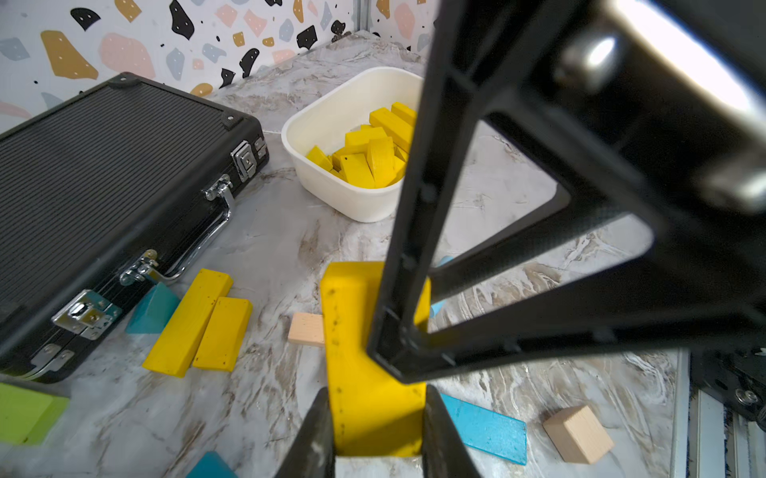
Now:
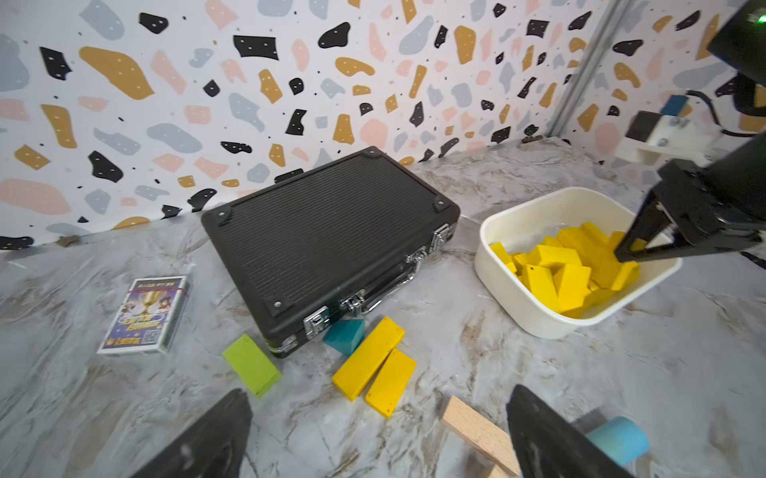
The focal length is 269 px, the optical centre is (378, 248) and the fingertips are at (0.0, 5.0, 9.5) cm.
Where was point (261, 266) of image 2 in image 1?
out of view
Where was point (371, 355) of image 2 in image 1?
[190, 317]
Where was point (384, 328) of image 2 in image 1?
[201, 282]
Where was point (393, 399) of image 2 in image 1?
[229, 348]
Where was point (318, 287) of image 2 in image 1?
[65, 269]
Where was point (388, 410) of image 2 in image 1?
[225, 362]
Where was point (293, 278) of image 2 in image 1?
[20, 272]
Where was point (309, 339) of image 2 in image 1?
[95, 338]
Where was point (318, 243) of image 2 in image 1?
[54, 216]
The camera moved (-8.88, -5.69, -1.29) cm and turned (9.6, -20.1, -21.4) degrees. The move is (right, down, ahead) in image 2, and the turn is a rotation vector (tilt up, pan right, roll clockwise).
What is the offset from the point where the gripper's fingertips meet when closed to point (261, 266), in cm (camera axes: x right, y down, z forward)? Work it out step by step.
In image 1: out of view, so can't triangulate
Estimated depth ≈ 30.1 cm
Right of the camera ≈ -13.2 cm
Down from the camera ≈ 1.9 cm
From the fingertips = (right, down, depth) - fingertips = (-13.2, 1.9, 30.1) - (0.0, 5.0, 9.5) = (-13.2, -3.1, 20.6) cm
Between the fingers? no
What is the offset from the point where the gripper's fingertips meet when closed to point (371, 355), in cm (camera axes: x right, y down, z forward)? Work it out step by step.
In image 1: (190, 317)
Lens distortion: small
Corrected for the turn = (190, 317) rotated by (-9.6, 20.1, 21.4) degrees = (284, 302)
Shift in x = 284 - 371 = -87 px
Pixels from centre = 284 - 378 = -94 px
Depth = (focal length * move right - pixels from centre * move ahead) / shift = (269 * (-8.88) - (-94) * (-1.29)) / (-87) = (-2388.72 - 121.26) / (-87) = -2509.98 / (-87) = 28.9 cm
Right of the camera ≈ -0.7 cm
Down from the camera ≈ 10.8 cm
From the fingertips = (right, down, depth) - fingertips = (-0.7, 10.8, 28.9) - (0.0, 5.0, 9.5) = (-0.7, 5.8, 19.4) cm
Between the fingers? no
